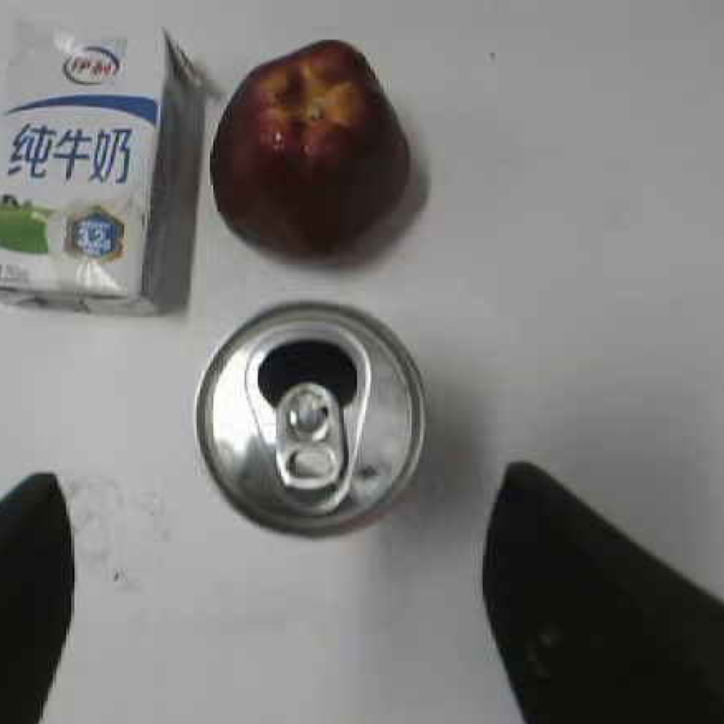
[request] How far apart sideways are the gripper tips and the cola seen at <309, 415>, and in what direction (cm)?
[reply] The side-to-side move that centers the gripper on the cola seen at <309, 415> is 0.7 cm to the right.
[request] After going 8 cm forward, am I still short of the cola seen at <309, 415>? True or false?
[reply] False.
